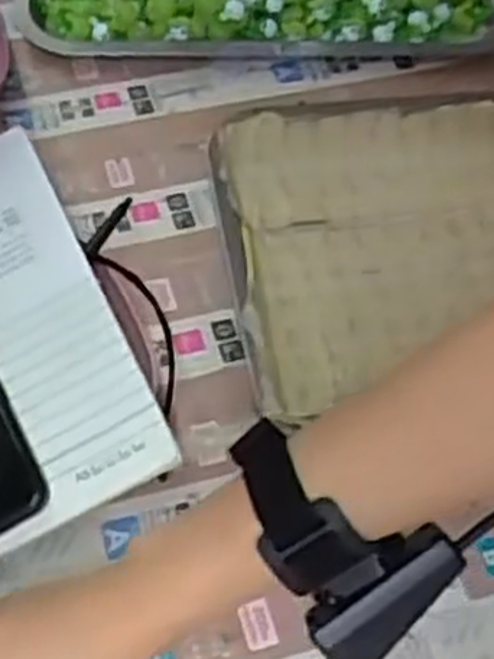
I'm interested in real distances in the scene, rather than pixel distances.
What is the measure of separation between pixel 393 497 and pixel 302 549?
40 millimetres

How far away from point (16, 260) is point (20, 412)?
3.04 inches

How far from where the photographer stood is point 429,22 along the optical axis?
2.324 ft

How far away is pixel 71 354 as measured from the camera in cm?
46.6

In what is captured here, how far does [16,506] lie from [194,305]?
0.590 ft

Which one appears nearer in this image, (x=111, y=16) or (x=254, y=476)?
(x=254, y=476)

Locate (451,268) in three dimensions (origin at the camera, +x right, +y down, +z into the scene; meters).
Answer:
(0.127, -0.039, 0.618)

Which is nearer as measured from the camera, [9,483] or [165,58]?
[9,483]

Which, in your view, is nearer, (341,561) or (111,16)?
(341,561)

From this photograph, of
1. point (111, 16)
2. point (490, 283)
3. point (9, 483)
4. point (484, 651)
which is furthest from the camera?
point (111, 16)

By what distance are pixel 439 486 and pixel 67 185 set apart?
0.334 metres

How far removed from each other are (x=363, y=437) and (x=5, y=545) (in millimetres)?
176

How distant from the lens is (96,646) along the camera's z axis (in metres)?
0.381

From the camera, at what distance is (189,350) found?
22.16 inches

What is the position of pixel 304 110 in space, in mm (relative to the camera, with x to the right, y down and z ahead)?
(38, -147, 652)

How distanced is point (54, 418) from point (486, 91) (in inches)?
15.42

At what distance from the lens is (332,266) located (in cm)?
60.6

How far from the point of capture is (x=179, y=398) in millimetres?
544

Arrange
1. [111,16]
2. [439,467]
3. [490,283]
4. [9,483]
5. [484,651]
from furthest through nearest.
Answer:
1. [111,16]
2. [490,283]
3. [484,651]
4. [9,483]
5. [439,467]

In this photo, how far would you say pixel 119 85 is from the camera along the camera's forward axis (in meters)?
0.665

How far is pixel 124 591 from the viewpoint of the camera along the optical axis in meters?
0.390

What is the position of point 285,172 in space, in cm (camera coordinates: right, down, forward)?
(2.5, -10.2, 63.0)

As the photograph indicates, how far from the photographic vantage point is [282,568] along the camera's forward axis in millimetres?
382
